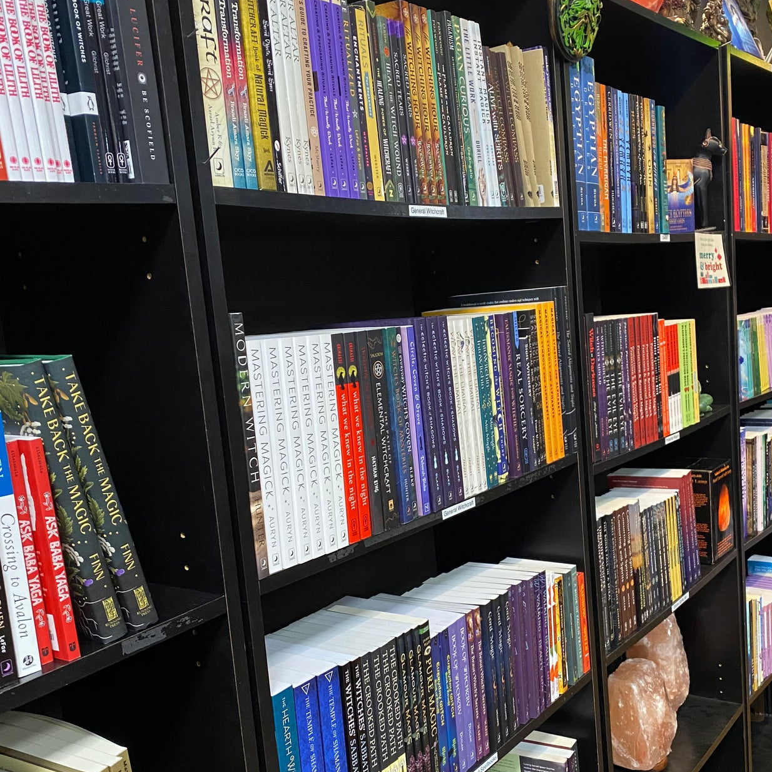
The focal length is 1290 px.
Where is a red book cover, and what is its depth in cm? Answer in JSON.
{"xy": [49, 550], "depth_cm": 106.0}
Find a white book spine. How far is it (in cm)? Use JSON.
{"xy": [44, 39], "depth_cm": 105.8}
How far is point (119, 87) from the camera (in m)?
1.089
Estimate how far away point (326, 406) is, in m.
1.305
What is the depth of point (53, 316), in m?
1.216
